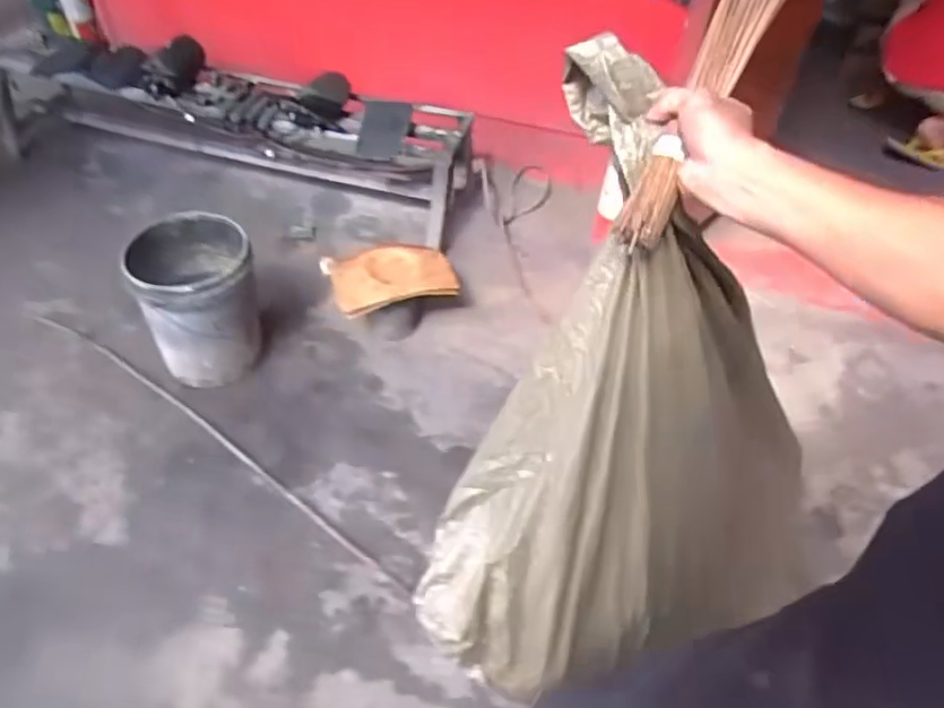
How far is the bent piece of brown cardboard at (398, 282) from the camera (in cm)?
183.6
